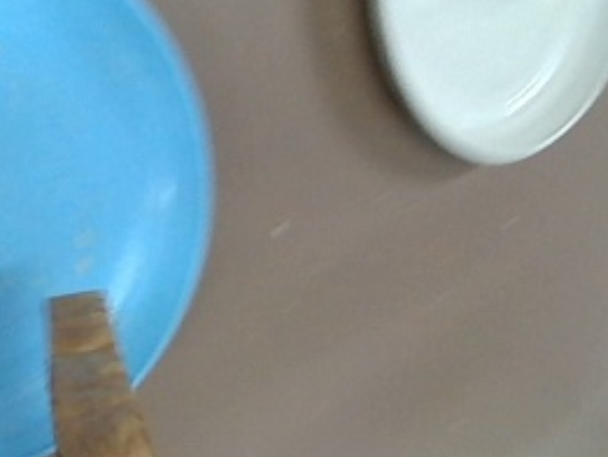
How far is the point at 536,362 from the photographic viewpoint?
559 mm

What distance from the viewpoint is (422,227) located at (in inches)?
18.88

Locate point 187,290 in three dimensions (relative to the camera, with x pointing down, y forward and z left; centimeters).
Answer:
(2.5, 36.5, 4.8)

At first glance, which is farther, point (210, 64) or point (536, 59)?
point (536, 59)

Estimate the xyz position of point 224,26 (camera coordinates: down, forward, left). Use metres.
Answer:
(-0.083, 0.384, 0.034)

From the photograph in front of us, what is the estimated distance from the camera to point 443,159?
0.480 metres

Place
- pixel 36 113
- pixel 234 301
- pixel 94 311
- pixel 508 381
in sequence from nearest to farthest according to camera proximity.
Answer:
1. pixel 94 311
2. pixel 36 113
3. pixel 234 301
4. pixel 508 381

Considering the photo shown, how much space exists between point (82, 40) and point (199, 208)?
8.0cm

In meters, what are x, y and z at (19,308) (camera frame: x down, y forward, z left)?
(0.030, 0.336, 0.109)

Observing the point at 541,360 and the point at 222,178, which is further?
the point at 541,360

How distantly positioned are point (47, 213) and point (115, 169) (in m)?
0.031

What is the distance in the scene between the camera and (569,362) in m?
0.580

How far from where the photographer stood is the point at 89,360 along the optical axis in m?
0.191

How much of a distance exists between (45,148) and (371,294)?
0.197m

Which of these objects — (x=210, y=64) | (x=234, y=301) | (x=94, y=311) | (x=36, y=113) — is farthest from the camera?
(x=234, y=301)

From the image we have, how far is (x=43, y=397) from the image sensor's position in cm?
35.0

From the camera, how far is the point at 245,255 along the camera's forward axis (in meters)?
0.410

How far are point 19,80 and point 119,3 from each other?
0.154 feet

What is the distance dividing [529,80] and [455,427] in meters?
0.194

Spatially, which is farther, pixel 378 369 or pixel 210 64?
pixel 378 369

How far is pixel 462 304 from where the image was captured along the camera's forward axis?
50.9 centimetres

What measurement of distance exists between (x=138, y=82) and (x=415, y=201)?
180 millimetres

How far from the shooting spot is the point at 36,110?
0.327 metres
